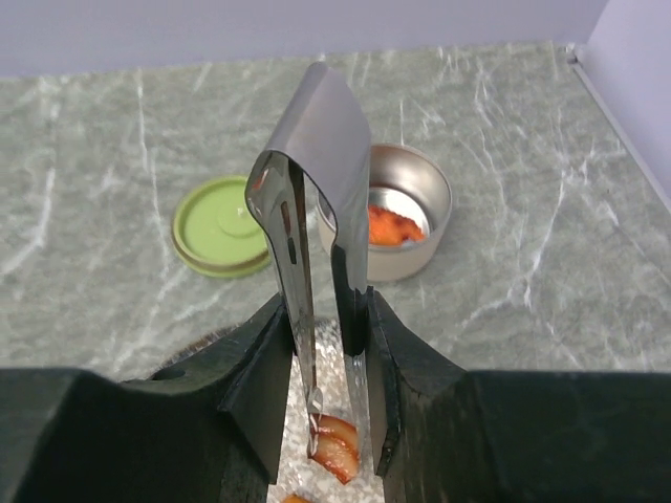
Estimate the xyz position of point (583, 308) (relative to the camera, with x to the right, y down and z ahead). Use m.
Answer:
(0.214, 0.053, 0.365)

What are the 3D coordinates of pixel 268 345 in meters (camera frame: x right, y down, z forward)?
(-0.017, 0.022, 0.095)

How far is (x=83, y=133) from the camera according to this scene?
0.472m

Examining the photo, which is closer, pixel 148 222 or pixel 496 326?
pixel 496 326

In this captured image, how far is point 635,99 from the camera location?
1.670 feet

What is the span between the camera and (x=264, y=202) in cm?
10.1

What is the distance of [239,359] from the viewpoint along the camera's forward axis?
84 mm

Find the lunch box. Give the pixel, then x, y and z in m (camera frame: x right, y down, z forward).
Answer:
[411,263], at (0.058, 0.012, 0.349)

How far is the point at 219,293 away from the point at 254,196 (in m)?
0.290

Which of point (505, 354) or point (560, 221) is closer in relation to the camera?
point (505, 354)

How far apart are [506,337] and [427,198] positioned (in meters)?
0.144

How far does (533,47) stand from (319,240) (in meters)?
0.429

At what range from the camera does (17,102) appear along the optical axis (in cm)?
49.8

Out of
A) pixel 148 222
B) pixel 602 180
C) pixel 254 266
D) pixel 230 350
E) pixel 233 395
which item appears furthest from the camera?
pixel 602 180

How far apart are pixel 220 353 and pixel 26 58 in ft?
2.033

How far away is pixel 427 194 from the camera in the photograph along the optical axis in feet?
1.279

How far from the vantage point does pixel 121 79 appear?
1.716ft

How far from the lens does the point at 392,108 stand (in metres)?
0.498
